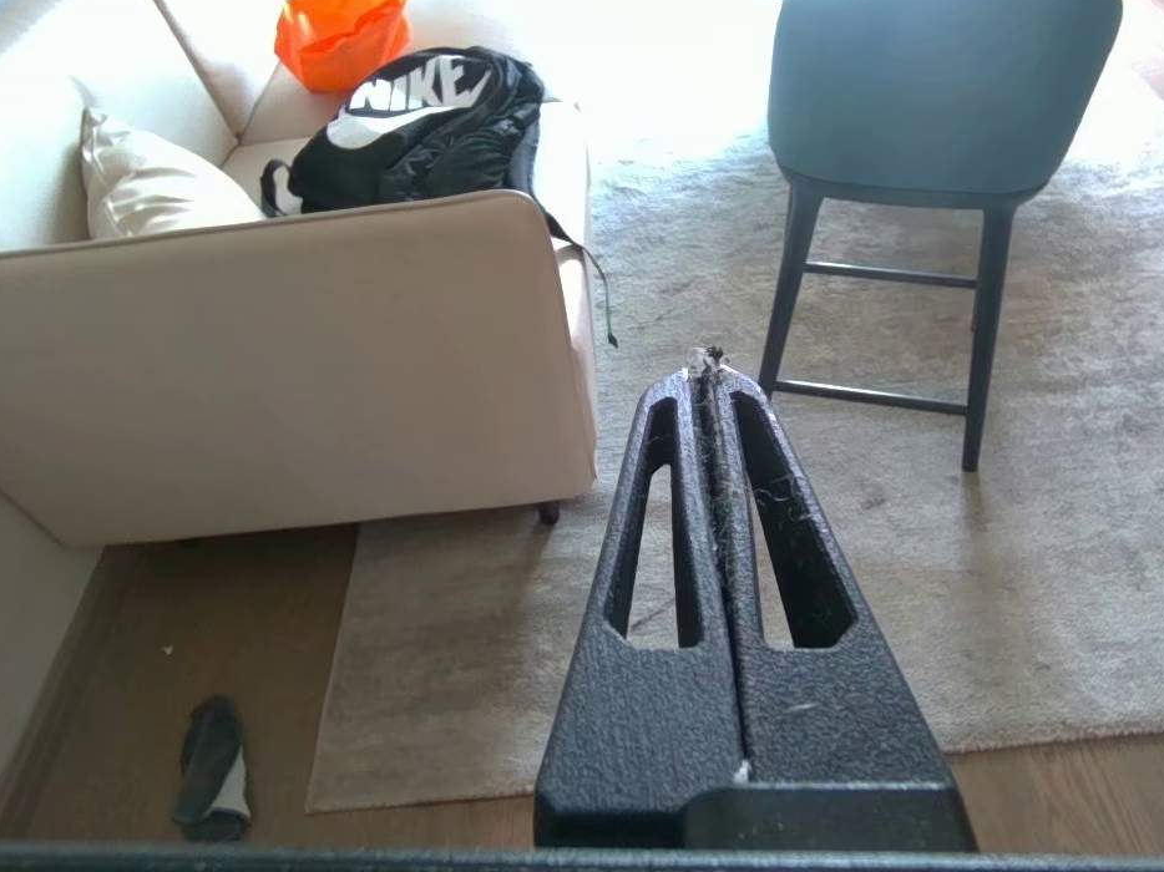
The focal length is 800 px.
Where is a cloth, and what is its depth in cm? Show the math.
Location: (212, 769)
Opposite edges: (180, 764), (247, 773)
Size in pixels = √((247 - 180)² + (773 - 764)²) = 68 px
Actual size ≈ 9.2 cm
Depth = focal length × actual size / size in pixels = 800 × 9.2 / 68 = 108.2 cm
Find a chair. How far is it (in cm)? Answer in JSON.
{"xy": [932, 126], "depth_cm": 97.2}
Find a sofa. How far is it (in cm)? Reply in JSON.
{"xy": [247, 360], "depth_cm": 98.2}
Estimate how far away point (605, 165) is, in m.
2.108
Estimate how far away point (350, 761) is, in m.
1.141
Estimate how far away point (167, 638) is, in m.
1.305
